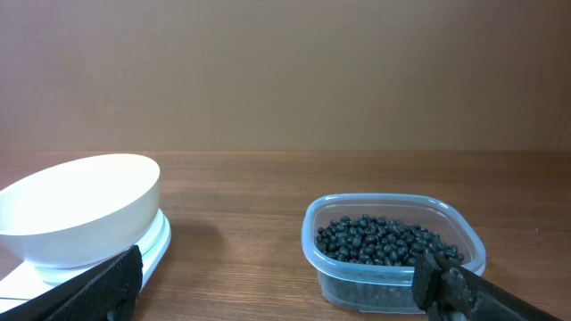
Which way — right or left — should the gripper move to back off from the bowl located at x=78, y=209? Right
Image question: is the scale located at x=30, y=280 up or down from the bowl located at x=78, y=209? Down
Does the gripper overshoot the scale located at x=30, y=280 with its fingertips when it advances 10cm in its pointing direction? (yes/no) No
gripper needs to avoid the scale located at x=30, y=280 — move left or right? Right
